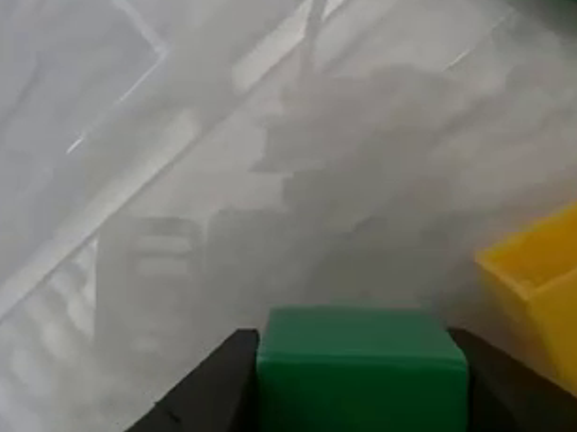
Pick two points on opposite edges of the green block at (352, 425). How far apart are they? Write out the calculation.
Actual span ≈ 2.9 cm
Opposite edges: (260, 422), (464, 429)
Span in pixels = √((464 − 260)² + (429 − 422)²) = 204 px
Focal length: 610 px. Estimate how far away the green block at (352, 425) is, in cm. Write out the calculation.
Depth = focal length × actual span / span in pixels = 610 × 2.9 / 204 = 8.7 cm
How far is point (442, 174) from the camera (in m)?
0.112
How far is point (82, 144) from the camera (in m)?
0.118
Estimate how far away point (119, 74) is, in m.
0.115
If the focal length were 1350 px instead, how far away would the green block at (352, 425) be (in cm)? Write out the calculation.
Depth = focal length × actual span / span in pixels = 1350 × 2.9 / 204 = 19.2 cm
